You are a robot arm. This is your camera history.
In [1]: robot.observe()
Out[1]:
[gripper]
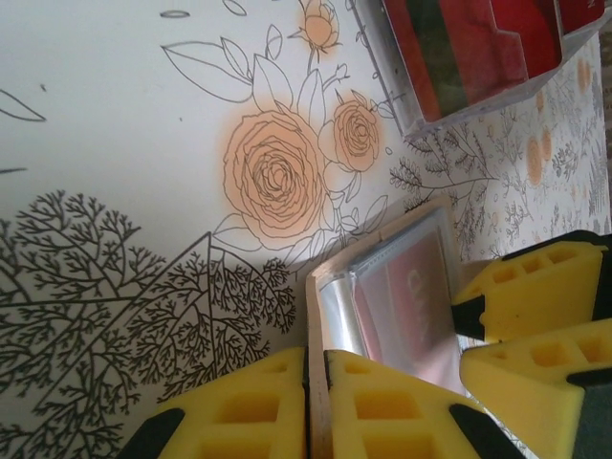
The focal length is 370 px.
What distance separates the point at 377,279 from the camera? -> roughly 5 inches
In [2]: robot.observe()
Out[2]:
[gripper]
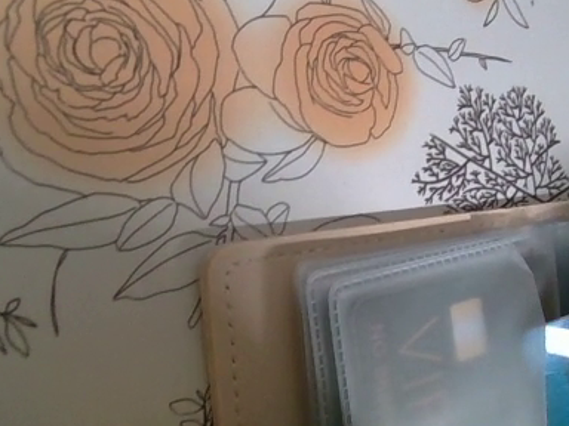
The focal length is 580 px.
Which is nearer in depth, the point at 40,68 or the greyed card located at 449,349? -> the point at 40,68
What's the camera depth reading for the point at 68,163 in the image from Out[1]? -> roughly 3 inches
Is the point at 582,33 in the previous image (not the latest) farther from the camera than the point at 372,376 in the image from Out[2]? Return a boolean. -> true
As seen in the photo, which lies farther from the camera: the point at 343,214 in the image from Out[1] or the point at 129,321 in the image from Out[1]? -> the point at 343,214 in the image from Out[1]
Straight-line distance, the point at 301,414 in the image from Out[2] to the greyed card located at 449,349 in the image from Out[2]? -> roughly 1 inch
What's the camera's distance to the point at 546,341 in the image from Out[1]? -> roughly 5 inches
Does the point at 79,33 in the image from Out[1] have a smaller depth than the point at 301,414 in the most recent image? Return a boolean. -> true
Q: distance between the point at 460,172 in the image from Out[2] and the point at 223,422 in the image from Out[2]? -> roughly 3 inches
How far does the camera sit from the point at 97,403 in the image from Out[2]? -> roughly 3 inches
